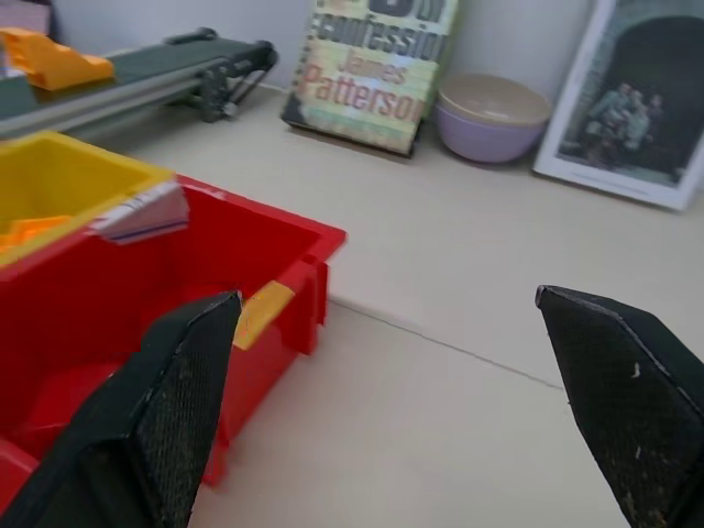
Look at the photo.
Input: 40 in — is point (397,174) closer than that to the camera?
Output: Yes.
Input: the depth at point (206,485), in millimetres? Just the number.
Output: 222
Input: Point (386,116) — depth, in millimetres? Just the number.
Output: 537
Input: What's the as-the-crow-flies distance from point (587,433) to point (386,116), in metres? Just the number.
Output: 0.503
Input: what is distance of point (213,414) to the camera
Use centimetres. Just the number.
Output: 8.5
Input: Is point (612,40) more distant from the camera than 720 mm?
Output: No.
